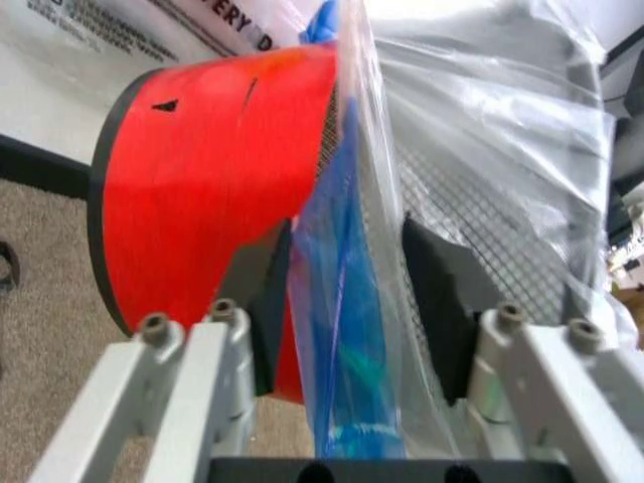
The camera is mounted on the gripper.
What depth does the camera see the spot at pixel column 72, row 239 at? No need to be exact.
approximately 17 in
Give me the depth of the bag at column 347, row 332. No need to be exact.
approximately 6 in
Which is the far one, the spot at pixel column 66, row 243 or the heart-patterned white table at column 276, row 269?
I can't spot any heart-patterned white table.
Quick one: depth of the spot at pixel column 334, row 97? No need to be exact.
approximately 7 in
